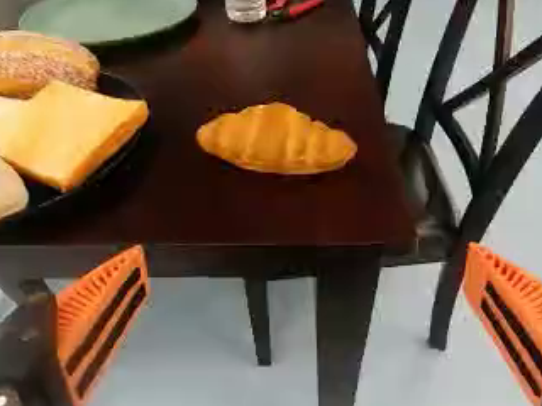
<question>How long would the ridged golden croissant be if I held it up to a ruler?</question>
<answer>5.4 inches</answer>
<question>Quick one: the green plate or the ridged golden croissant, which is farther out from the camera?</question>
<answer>the green plate</answer>
